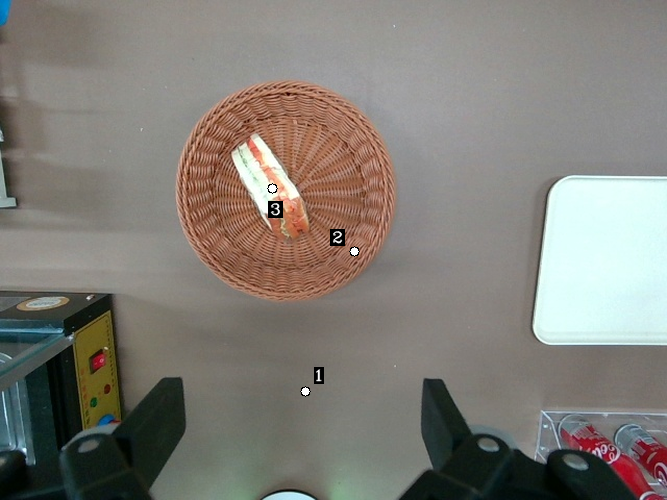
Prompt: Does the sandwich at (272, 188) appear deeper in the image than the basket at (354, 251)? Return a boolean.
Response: False

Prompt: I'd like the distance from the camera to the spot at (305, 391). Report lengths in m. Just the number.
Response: 0.660

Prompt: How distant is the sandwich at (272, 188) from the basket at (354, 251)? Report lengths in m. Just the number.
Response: 0.158

